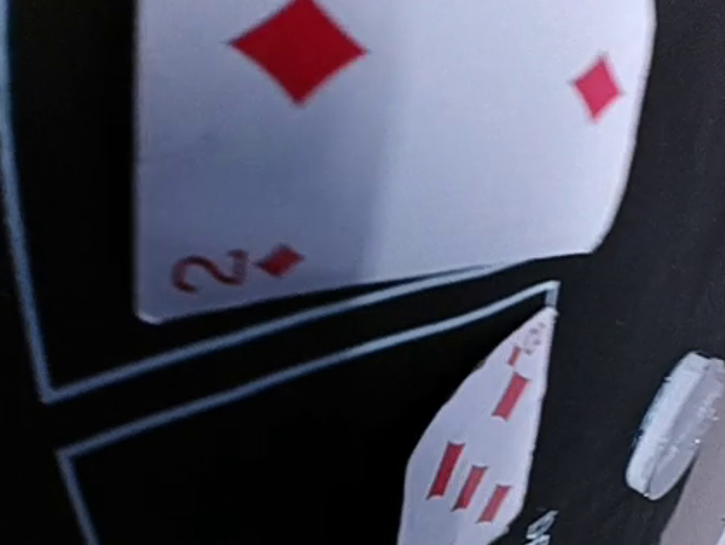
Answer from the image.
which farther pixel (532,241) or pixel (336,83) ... pixel (532,241)
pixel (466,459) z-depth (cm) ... 11
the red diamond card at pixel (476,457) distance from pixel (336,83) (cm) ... 8
